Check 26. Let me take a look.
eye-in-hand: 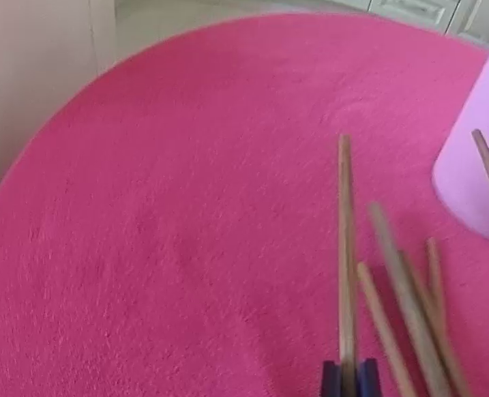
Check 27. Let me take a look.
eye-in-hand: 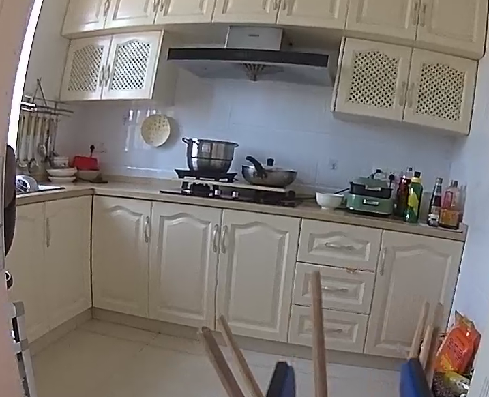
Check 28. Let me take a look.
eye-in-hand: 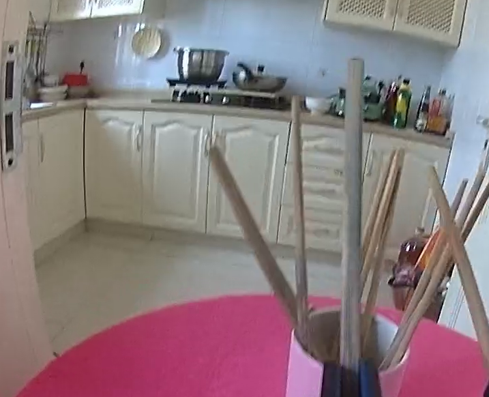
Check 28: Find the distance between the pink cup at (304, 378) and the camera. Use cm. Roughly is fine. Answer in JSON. {"result_cm": 25}
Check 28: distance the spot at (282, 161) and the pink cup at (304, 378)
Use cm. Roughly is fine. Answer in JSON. {"result_cm": 191}
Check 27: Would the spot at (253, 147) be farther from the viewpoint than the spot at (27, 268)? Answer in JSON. {"result": true}
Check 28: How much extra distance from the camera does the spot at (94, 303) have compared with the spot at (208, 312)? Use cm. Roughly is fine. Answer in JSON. {"result_cm": 126}
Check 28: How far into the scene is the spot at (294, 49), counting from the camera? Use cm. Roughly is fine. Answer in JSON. {"result_cm": 240}
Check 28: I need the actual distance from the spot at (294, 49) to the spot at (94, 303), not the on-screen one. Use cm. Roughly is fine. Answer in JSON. {"result_cm": 176}
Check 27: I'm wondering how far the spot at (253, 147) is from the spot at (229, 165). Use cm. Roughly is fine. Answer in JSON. {"result_cm": 24}
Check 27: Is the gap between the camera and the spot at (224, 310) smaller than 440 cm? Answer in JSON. {"result": true}
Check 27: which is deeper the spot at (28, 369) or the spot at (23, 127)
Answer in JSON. {"result": "spot at (23, 127)"}
